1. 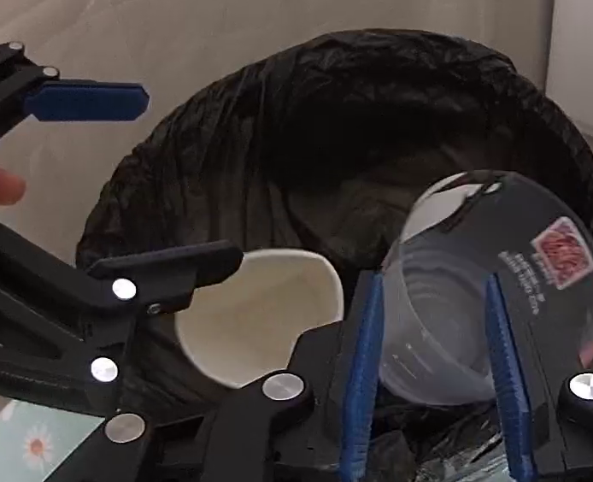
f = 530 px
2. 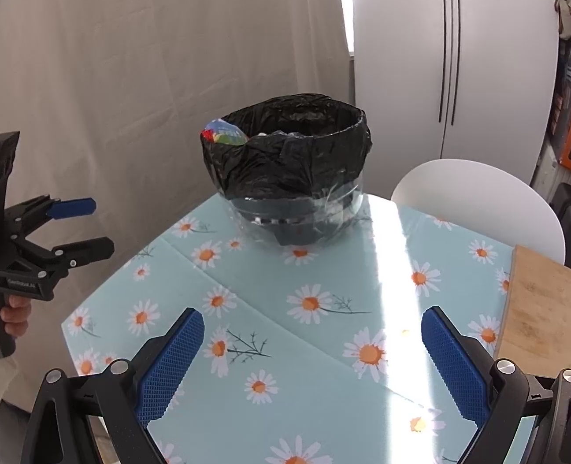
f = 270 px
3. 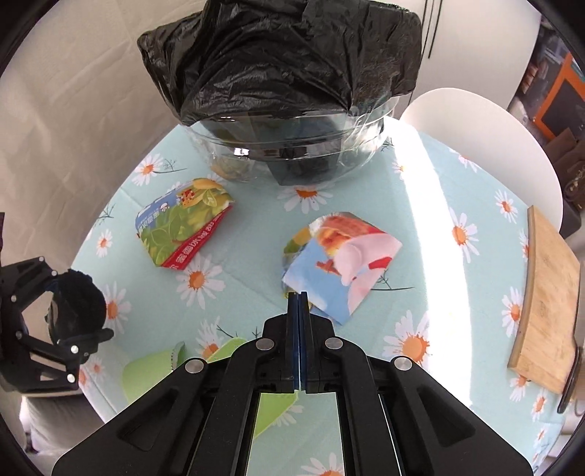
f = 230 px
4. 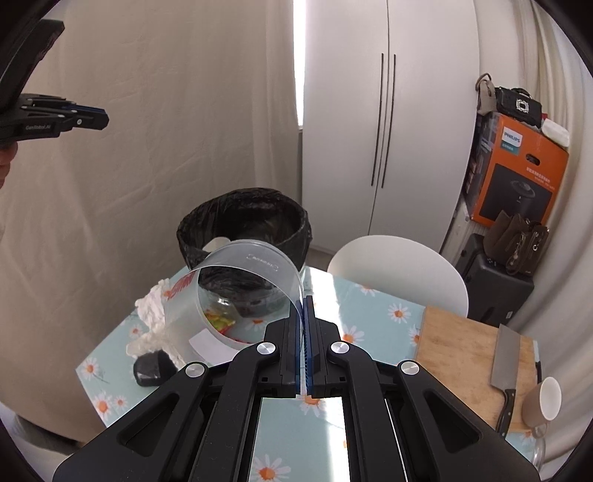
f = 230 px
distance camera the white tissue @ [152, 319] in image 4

33.6 centimeters from the camera.

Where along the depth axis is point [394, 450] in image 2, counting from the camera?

18.9 centimeters or so.

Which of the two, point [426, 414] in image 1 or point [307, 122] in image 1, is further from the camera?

Point [307, 122] in image 1 is farther.

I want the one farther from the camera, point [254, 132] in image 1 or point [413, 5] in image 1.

I'd go with point [413, 5] in image 1.

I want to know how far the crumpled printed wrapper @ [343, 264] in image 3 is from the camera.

I'd estimate 17.6 centimeters.

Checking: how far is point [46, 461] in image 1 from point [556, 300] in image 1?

About 40.7 centimeters, straight-line.

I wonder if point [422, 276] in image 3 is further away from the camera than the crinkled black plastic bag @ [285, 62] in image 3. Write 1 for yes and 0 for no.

1

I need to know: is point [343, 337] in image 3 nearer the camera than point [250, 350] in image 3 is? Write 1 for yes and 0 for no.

0

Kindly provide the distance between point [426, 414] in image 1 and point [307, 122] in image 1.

They're about 20.8 centimeters apart.

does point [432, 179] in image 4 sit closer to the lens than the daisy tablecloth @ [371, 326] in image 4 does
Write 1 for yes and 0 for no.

0

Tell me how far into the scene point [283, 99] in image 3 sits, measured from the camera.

8.9 centimeters from the camera.

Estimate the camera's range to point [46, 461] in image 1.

37.8 centimeters, roughly.

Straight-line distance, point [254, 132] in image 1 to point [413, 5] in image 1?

Straight line: 62.2 centimeters.

